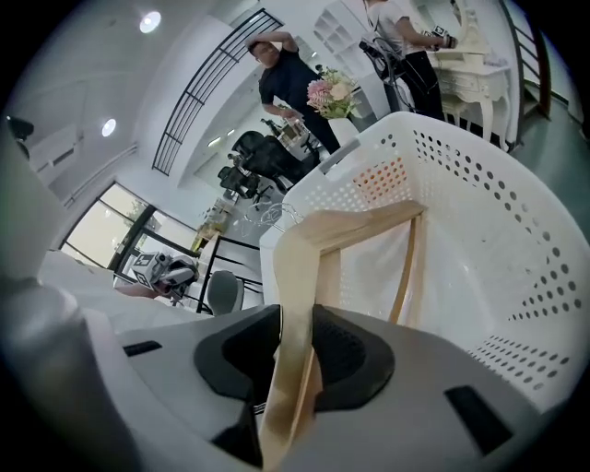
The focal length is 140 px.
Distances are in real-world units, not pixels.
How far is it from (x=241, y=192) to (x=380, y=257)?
2939 mm

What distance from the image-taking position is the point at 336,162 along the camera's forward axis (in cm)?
21.2

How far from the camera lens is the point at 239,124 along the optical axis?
4.18m

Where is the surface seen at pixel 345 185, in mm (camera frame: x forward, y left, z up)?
(240, -90, 96)

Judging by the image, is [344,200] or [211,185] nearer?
[344,200]

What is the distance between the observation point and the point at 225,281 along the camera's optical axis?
1.03 m

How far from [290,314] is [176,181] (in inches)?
249.96

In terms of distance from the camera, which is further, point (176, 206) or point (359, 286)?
point (176, 206)

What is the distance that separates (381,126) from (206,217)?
5.51 meters

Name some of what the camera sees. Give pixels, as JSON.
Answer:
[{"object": "pale wooden clothes hanger", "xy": [300, 277]}]

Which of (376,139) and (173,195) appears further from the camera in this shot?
(173,195)

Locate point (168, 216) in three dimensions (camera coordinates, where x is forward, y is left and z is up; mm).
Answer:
(3825, 4444, 750)

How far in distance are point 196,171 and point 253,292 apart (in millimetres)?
5870

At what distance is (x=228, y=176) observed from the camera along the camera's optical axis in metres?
2.39

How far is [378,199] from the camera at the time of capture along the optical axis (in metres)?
0.26

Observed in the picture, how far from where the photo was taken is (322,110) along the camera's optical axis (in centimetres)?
29.9

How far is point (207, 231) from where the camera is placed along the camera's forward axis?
4229mm

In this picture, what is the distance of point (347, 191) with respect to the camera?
0.25 m
